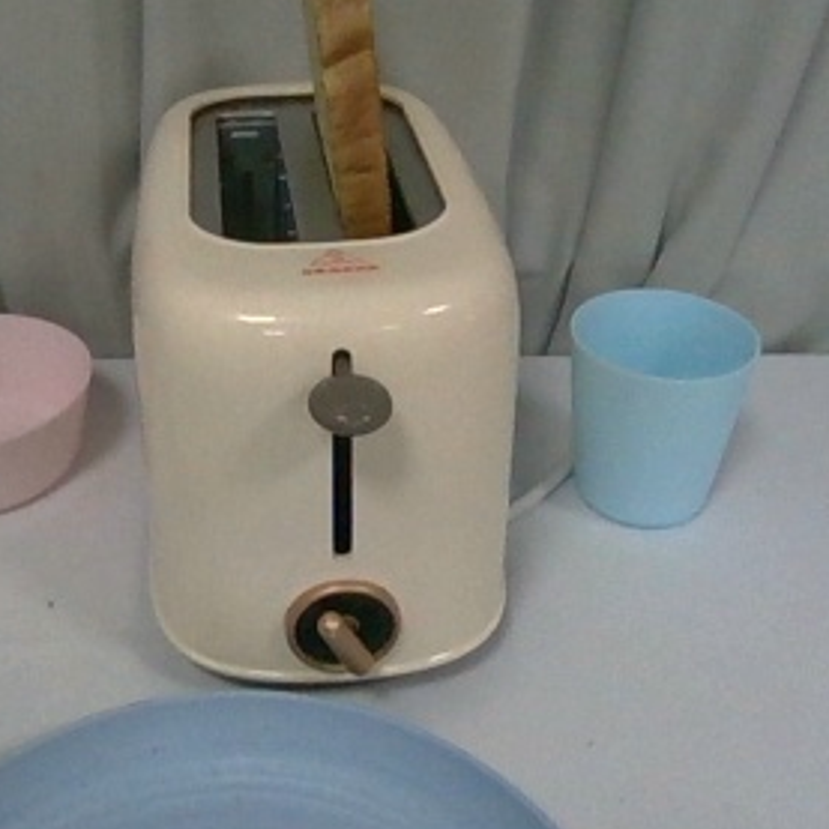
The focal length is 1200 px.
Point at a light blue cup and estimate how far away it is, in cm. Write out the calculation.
Pixel: (668, 441)
Opposite edges: (665, 291), (665, 525)
Size in pixels = 525 - 291 = 234 px
Actual size ≈ 10.0 cm
Depth = focal length · actual size / size in pixels = 1200 · 10.0 / 234 = 51.3 cm
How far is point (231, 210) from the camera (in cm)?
42.8
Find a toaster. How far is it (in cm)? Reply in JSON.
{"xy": [324, 375], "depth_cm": 35.8}
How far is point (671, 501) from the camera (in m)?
0.498
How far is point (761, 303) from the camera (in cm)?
60.1
